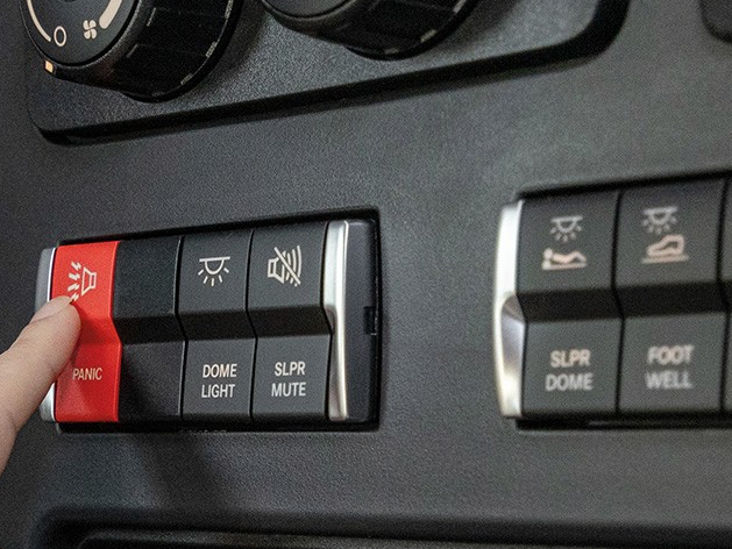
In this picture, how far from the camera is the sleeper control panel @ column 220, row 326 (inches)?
18.4 in
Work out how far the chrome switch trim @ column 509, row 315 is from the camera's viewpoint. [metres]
0.424 m
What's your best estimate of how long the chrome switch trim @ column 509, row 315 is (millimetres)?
38 mm
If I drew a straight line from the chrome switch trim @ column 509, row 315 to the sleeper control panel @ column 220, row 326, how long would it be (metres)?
0.066 m
